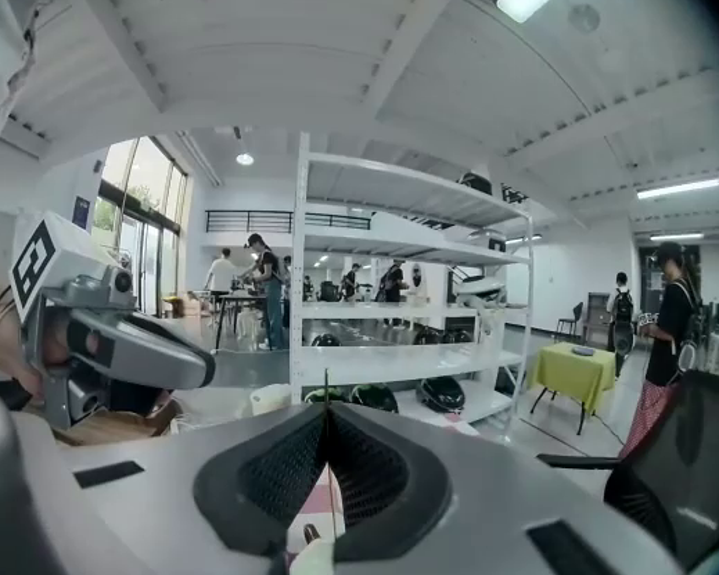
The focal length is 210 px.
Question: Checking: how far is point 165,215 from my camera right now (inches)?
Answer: The estimated depth of point 165,215 from the camera is 161.3 inches.

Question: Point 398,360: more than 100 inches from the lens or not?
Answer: No

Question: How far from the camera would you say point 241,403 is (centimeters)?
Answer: Point 241,403 lies at roughly 138.2 centimeters from the camera.

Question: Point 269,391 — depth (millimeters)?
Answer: In camera coordinates, point 269,391 has a depth of 1288 millimeters.

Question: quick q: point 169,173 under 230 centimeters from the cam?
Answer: No

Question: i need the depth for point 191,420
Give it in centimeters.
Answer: Point 191,420 lies at roughly 118.5 centimeters from the camera.

